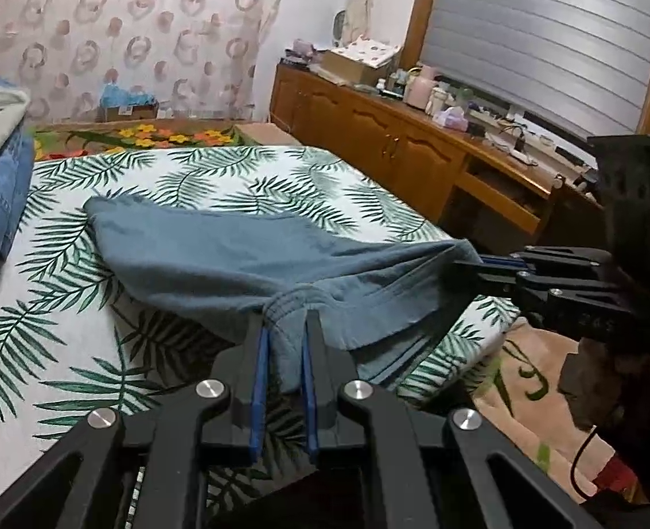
Question: What depth would a depth sensor at the camera report for the leaf-print bed seen at (7, 356) in centimetres? Answer in JSON.
Answer: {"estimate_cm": 16.1}

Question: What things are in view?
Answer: A bed with a leaf-print cover, a blue-grey garment, black gripper arms, a long cabinet with items on top, a patterned curtain and a window blind are in view.

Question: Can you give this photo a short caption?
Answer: Robot grippers handling a garment on a bed

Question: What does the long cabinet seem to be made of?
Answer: It seems to be made of wood.

Question: Is it the case that pixel (327, 432) lies farther from the camera than the wooden cabinet seen at (409, 149)? Answer in JSON.
Answer: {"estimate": false}

